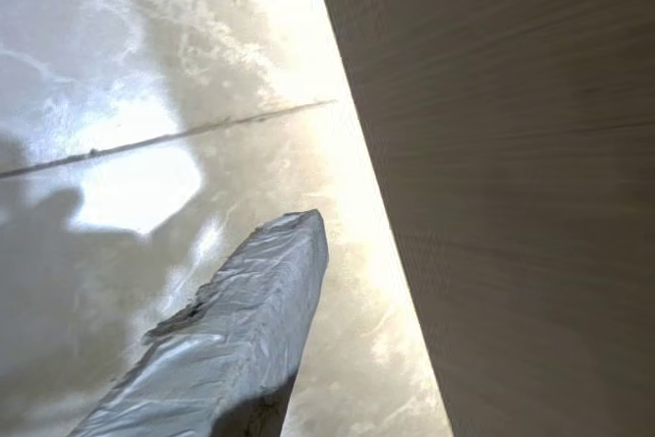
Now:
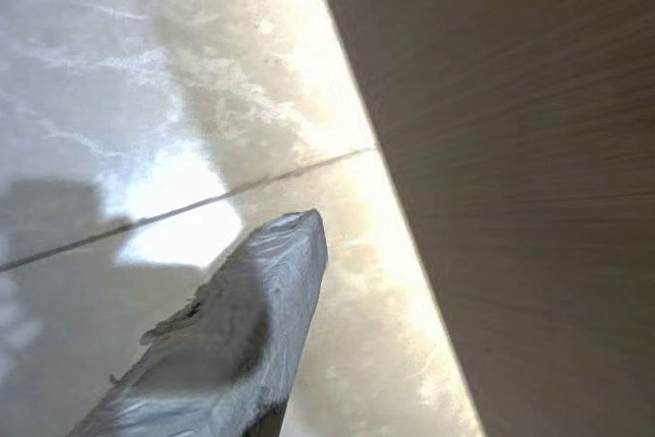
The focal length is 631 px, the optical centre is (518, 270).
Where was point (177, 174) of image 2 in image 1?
[133, 107]
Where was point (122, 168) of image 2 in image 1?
[75, 95]
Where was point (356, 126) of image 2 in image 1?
[325, 75]
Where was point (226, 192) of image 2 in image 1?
[184, 131]
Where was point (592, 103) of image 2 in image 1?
[571, 36]
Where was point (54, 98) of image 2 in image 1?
[3, 14]
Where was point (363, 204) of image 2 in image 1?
[326, 156]
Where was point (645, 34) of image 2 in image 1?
out of view
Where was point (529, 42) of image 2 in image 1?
out of view
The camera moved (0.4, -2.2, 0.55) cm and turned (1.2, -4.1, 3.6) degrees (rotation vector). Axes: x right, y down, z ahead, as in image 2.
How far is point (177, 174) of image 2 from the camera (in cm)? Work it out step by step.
Match in image 1: (133, 107)
Lens distortion: small
Without the rotation = (133, 107) rotated by (-1.2, 4.1, -3.6) degrees = (186, 149)
Parallax in y = 149 - 174 = -25 px
Pixels from centre = 149 - 270 = -121 px
Depth = (focal length * move down - pixels from centre * move ahead) / parallax = (631 * (-2.2) - (-121) * 0.55) / (-25) = (-1388.2 - (-66.55)) / (-25) = -1321.65 / (-25) = 52.9 cm
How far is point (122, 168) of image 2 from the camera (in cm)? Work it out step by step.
Match in image 1: (75, 95)
Lens distortion: too large to triangulate
Depth ~ 50.5 cm
